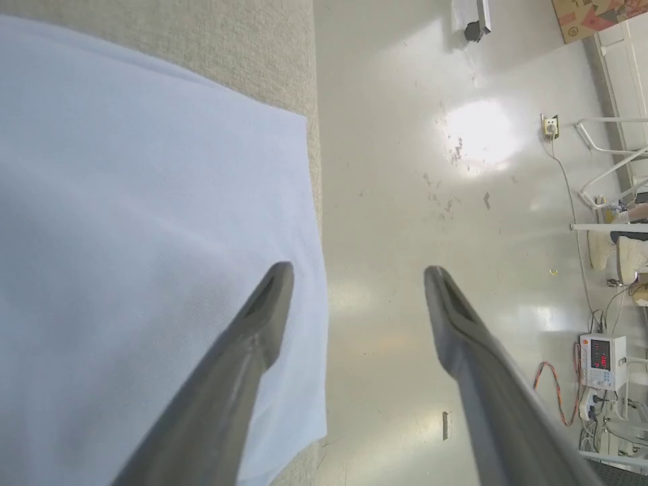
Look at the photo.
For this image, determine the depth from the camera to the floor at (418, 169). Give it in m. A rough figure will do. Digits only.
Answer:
0.93
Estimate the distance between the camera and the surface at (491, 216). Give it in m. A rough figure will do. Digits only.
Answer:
1.15
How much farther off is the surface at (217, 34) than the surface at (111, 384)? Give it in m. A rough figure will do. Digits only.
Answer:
0.03
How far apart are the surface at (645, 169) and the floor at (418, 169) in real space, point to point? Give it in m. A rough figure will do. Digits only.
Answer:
2.54
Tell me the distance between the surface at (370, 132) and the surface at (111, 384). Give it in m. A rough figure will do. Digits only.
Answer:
0.80
